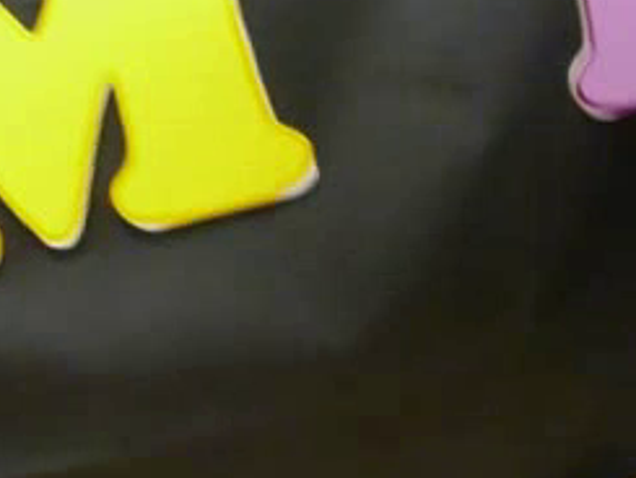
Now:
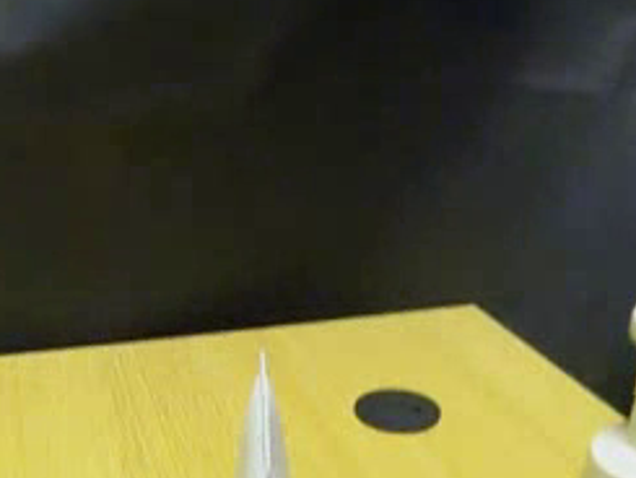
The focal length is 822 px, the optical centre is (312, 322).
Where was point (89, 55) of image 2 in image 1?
[409, 324]
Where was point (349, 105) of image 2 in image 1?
[615, 313]
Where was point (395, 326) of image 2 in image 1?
out of view
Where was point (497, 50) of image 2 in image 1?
out of view
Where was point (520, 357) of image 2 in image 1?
out of view
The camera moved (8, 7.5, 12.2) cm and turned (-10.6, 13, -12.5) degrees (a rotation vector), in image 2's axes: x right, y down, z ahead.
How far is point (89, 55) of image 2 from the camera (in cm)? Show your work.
Same point in image 1: (409, 324)
Lens distortion: too large to triangulate
Depth by eye ~ 45.5 cm
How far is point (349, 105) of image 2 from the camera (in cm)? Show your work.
Same point in image 1: (615, 313)
Lens distortion: too large to triangulate
Depth by eye ~ 53.0 cm
